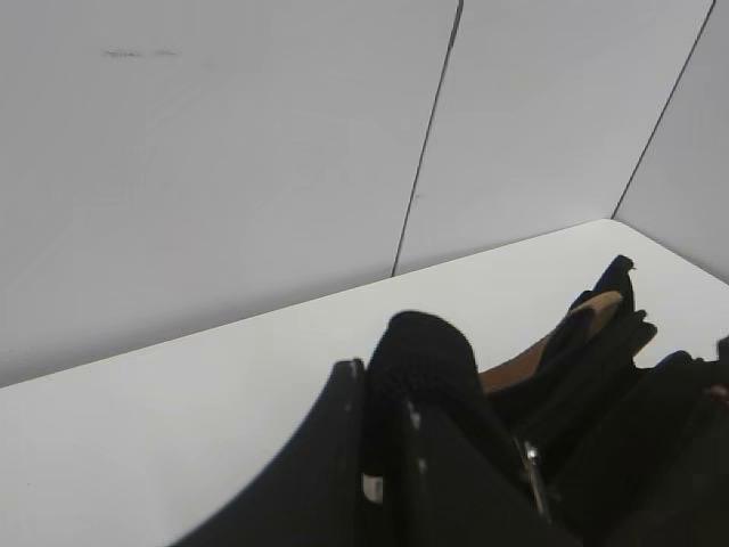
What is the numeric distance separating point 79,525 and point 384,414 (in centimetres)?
30.2

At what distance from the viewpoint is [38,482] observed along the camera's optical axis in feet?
1.100

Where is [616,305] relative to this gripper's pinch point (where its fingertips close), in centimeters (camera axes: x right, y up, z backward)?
(13.3, 0.4, -18.2)

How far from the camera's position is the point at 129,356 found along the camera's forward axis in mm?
430

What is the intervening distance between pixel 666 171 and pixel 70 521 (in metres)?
0.746

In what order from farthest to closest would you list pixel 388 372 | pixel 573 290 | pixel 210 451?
pixel 573 290
pixel 210 451
pixel 388 372

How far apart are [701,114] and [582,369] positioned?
575 mm

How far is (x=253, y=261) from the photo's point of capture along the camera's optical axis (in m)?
0.483

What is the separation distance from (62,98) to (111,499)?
0.238 meters

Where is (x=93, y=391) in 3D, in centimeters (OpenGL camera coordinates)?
(-19.0, -9.6, -39.7)

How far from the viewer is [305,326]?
496 mm

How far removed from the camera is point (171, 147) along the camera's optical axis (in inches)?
15.19

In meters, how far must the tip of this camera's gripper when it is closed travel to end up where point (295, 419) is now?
0.306

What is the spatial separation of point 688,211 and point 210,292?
1.994ft

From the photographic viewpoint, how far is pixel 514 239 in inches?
27.49

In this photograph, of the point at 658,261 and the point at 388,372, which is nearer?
the point at 388,372

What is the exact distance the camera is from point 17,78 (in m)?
0.314

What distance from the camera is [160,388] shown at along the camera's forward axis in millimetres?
410

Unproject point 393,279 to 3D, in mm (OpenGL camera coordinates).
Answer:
(30, -26, -581)

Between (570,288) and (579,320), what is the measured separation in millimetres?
354

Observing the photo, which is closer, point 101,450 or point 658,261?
point 101,450

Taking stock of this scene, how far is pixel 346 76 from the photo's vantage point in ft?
1.422

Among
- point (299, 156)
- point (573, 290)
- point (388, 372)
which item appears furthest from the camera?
point (573, 290)

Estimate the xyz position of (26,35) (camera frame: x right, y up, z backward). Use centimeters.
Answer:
(-18.3, 11.9, -30.6)

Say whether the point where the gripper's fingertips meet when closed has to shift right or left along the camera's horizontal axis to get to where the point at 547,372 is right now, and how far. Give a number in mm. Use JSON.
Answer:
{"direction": "right", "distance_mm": 80}

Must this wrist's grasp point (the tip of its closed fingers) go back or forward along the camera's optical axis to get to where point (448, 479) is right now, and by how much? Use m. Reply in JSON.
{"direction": "back", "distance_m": 0.045}
